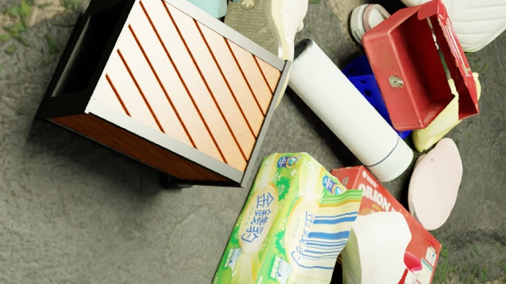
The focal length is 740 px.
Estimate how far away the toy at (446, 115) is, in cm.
124.1
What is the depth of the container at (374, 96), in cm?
111.1
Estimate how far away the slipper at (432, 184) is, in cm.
123.0
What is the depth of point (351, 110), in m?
0.993
